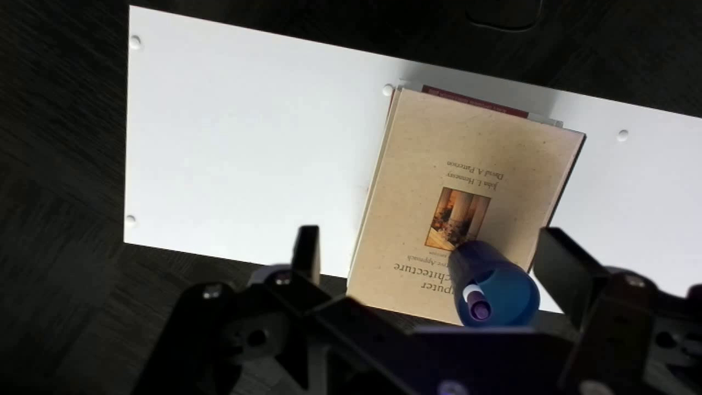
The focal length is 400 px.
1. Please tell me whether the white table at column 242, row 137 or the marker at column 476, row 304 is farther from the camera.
The white table is the more distant one.
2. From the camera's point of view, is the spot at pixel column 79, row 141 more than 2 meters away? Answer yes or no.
no
